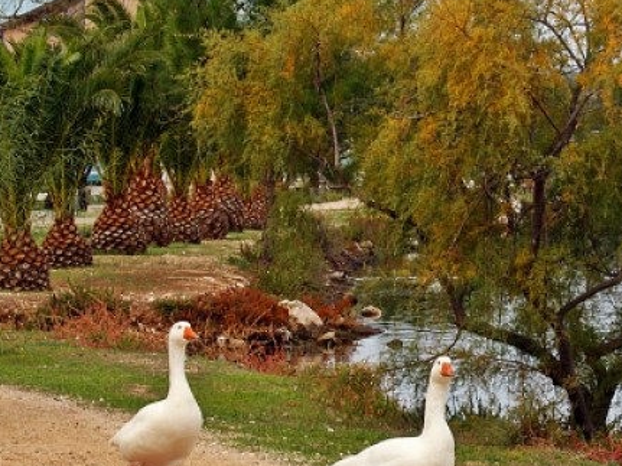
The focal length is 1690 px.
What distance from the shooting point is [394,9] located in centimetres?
2373

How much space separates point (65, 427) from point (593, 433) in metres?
8.96

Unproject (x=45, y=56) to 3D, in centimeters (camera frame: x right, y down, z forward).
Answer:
(-530, -352, 3420)

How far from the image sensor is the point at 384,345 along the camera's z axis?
1430 inches

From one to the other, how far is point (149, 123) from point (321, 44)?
21.1 metres

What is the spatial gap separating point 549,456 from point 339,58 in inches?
302

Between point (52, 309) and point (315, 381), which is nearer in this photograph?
point (315, 381)

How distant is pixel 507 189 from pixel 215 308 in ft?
46.0

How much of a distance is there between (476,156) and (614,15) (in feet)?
8.35

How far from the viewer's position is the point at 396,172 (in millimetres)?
21942

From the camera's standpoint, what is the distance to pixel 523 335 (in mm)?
23475

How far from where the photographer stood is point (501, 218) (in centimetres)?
2284

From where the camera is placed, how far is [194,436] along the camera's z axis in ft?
41.0

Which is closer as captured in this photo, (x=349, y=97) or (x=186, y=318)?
(x=349, y=97)

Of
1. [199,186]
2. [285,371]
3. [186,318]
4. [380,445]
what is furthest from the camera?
[199,186]

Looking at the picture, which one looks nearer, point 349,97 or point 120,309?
point 349,97

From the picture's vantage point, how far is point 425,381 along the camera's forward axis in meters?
23.2

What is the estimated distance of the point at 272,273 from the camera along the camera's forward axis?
120 feet

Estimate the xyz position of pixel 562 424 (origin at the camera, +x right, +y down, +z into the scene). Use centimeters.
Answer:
(346, 265, 2307)

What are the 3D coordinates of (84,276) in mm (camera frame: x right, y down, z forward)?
(-5028, 967, 37816)

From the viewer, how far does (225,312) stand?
1403 inches

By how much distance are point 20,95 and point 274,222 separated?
4.60 metres

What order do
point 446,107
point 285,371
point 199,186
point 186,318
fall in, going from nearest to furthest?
point 446,107
point 285,371
point 186,318
point 199,186
